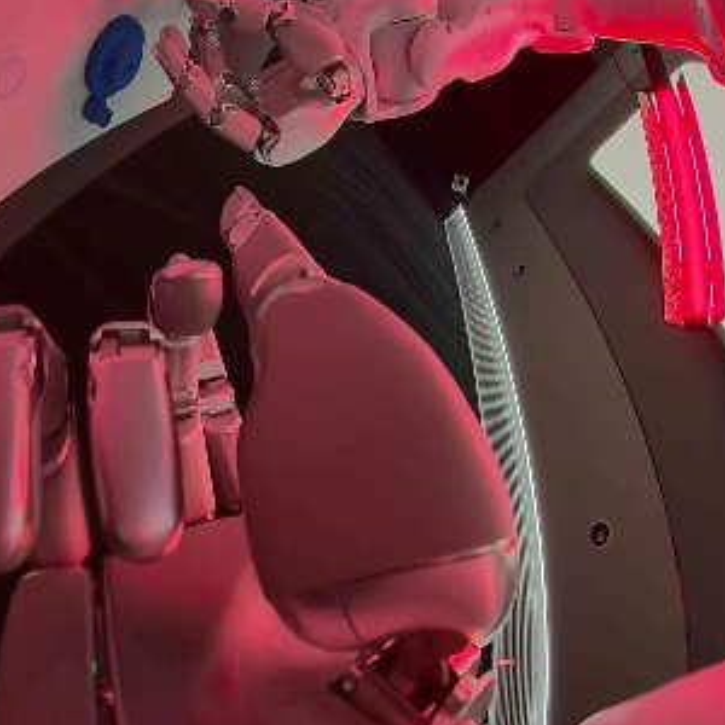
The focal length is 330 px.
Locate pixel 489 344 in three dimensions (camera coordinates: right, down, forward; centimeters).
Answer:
(88.0, -8.5, 222.8)

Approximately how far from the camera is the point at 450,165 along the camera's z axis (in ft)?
9.14

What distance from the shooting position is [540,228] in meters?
2.43

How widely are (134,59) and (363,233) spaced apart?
1.46 metres

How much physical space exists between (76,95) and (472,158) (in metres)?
3.25

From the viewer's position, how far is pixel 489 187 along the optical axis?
2924 mm

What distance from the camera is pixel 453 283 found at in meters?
2.50

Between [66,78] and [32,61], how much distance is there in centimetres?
4.2

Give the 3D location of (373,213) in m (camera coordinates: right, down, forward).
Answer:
(0.079, -0.657, 1.766)

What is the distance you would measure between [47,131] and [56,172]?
6.7 centimetres

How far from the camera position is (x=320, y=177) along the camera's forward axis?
4.752ft

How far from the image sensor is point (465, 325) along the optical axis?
2387mm

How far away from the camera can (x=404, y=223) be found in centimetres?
212.1

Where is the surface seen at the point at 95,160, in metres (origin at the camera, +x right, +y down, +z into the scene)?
(-0.282, -0.177, 0.243)

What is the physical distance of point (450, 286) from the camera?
244.0 cm

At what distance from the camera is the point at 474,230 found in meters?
2.78

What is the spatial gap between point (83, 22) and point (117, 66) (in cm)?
4.7
